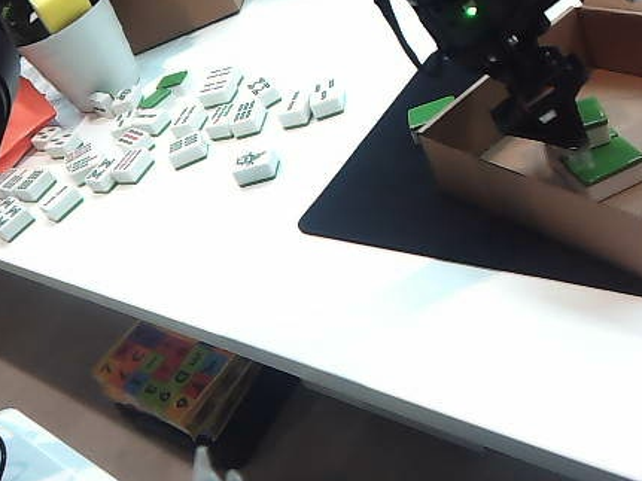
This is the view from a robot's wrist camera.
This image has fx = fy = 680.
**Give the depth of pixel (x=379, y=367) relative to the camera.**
471 millimetres

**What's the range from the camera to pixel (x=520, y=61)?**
423 millimetres

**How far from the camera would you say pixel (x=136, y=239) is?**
718 millimetres

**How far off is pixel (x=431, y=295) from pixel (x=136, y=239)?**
356 millimetres

